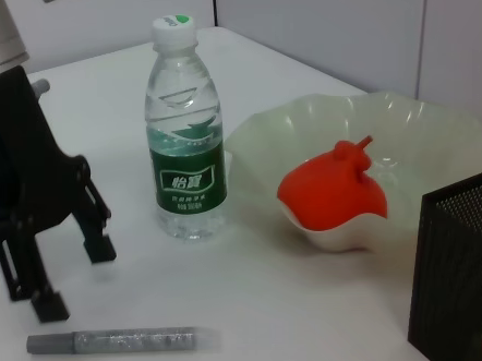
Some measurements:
The bottle is roughly 5.8cm across.
Judging from the image, the bottle is about 18.0cm long.
